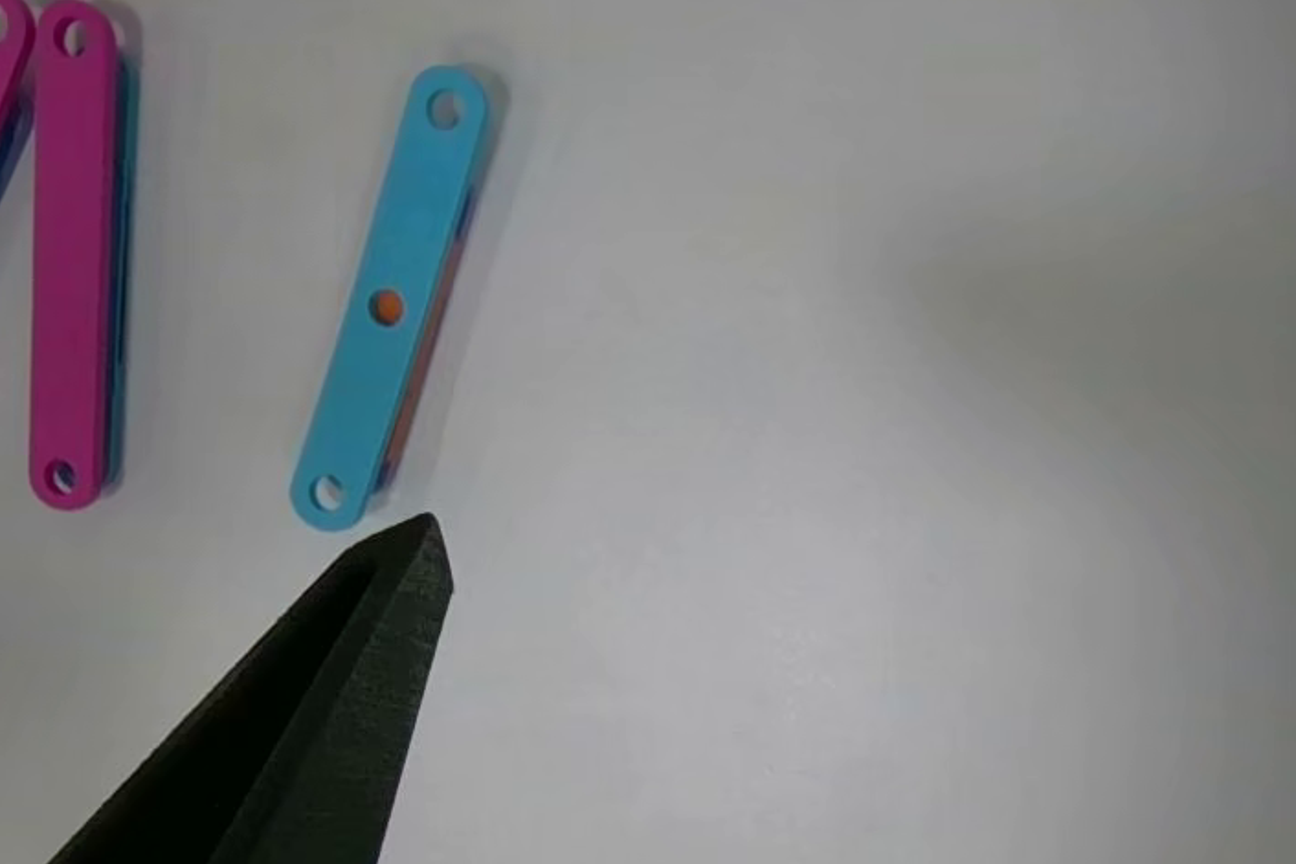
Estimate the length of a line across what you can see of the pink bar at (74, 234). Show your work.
Real size ≈ 12.8 cm
Edges: (70, 507), (79, 3)
Size in the image = √((79 - 70)² + (507 - 3)²) = 504 px
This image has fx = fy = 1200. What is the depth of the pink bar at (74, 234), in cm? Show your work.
Depth = focal length · real size / size in the image = 1200 · 12.8 / 504 = 30.5 cm
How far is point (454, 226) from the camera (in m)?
0.296
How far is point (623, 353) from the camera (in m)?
0.304
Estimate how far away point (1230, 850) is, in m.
0.304
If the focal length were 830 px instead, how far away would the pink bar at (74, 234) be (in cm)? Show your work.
Depth = focal length · real size / size in the image = 830 · 12.8 / 504 = 21.1 cm
